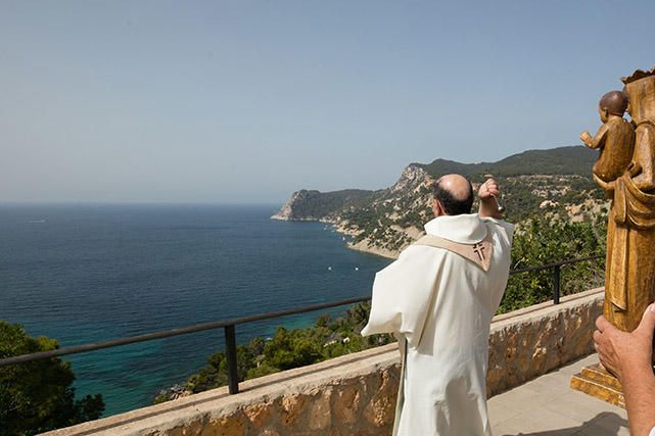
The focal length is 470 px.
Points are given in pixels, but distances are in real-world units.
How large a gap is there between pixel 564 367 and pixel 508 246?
2908 mm

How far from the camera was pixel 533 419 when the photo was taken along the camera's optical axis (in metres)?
3.70

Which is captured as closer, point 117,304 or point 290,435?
point 290,435

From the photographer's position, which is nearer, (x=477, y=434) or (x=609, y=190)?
(x=477, y=434)

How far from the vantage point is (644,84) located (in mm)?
3558

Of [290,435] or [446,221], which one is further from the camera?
[290,435]

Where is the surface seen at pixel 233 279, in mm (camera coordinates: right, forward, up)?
(-13894, 73304, -9647)

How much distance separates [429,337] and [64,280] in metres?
82.5

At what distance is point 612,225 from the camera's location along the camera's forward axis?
3679 millimetres

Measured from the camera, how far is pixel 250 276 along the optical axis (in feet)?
251

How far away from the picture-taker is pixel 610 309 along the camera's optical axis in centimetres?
369

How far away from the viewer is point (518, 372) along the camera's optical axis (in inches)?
172

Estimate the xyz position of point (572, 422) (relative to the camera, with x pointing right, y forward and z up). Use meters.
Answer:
(2.05, 3.61, -1.71)

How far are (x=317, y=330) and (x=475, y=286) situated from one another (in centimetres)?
3050

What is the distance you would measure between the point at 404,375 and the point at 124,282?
247 feet

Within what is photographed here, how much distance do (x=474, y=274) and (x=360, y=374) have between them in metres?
1.22

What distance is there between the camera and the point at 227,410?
2.79 m

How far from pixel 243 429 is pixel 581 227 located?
1082 centimetres

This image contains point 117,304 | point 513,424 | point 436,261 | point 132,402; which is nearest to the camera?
point 436,261

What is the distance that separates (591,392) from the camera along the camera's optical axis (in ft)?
13.3

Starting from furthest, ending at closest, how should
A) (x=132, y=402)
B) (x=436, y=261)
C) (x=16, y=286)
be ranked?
1. (x=16, y=286)
2. (x=132, y=402)
3. (x=436, y=261)

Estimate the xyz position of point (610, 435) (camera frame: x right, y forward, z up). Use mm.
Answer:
(2235, 3370, -1721)

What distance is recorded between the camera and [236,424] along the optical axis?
2821 mm
